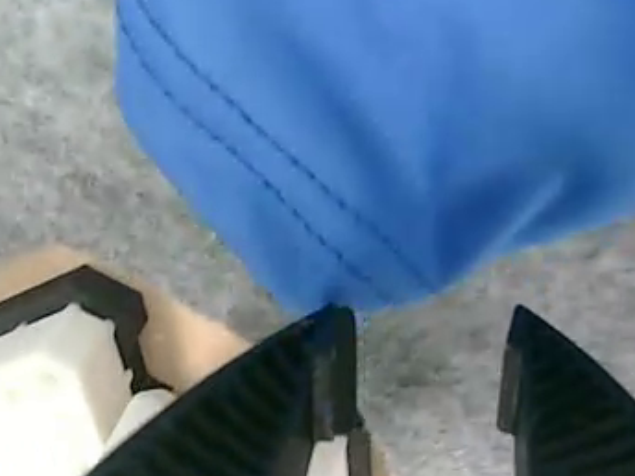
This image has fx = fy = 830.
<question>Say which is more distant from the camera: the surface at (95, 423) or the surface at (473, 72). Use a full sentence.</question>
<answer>Of the surface at (95, 423) and the surface at (473, 72), the more remote from the camera is the surface at (95, 423).</answer>
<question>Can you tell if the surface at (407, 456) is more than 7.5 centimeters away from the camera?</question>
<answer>yes</answer>
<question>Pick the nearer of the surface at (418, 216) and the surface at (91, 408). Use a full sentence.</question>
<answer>Weighing the surface at (418, 216) against the surface at (91, 408) for camera distance, the nearer is the surface at (418, 216).</answer>
